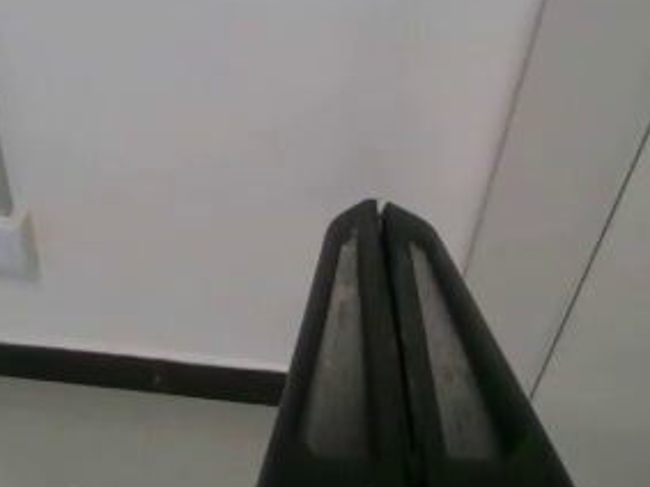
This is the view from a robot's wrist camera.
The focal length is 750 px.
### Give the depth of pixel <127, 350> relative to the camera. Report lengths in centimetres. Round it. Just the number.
96

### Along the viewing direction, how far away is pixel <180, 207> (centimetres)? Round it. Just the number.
82

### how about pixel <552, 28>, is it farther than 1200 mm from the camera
no

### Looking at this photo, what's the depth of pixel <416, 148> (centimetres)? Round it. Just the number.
75

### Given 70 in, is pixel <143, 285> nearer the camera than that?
yes

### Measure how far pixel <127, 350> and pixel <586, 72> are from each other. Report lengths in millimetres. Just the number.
663

